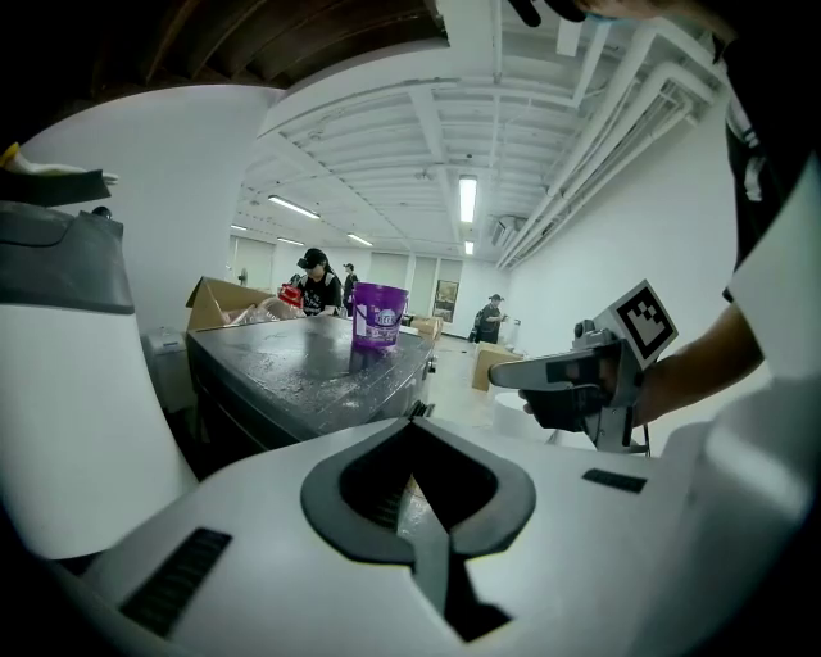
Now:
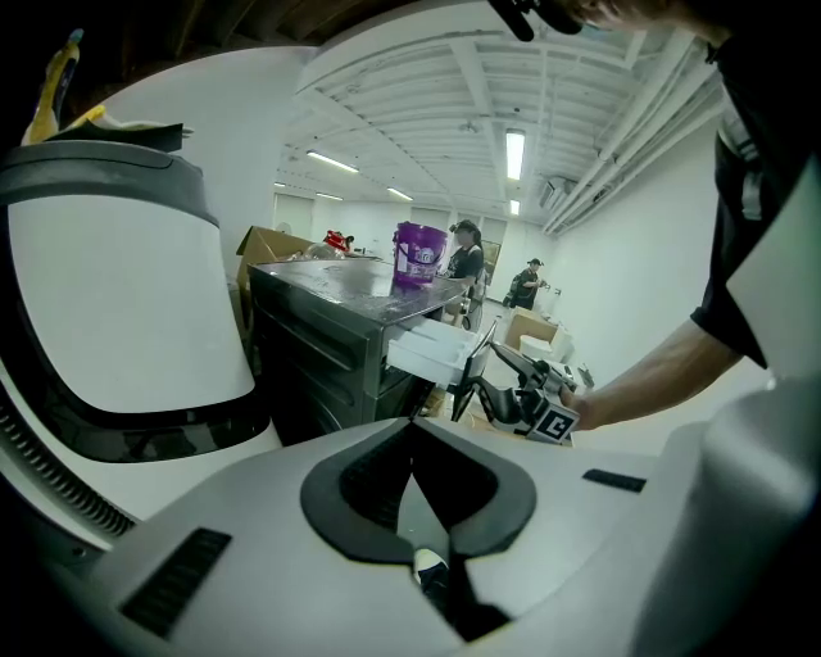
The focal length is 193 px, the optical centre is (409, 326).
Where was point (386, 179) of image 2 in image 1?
[347, 225]
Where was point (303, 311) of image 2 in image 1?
[244, 406]
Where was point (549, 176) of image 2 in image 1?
[500, 216]
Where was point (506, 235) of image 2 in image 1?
[462, 274]
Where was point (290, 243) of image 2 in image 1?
[243, 295]
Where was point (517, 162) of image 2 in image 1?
[470, 205]
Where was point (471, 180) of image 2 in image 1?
[427, 225]
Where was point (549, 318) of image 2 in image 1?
[513, 349]
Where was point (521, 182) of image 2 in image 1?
[474, 224]
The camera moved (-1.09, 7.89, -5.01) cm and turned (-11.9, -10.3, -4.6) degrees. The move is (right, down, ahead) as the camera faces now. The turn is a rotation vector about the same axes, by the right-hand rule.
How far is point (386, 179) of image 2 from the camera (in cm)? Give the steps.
Match in image 1: (347, 225)
Lens distortion: too large to triangulate
Depth by eye ≈ 417.8 cm
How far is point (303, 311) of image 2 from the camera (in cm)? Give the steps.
Match in image 1: (244, 406)
Lens distortion: too large to triangulate
Depth by eye ≈ 35.9 cm
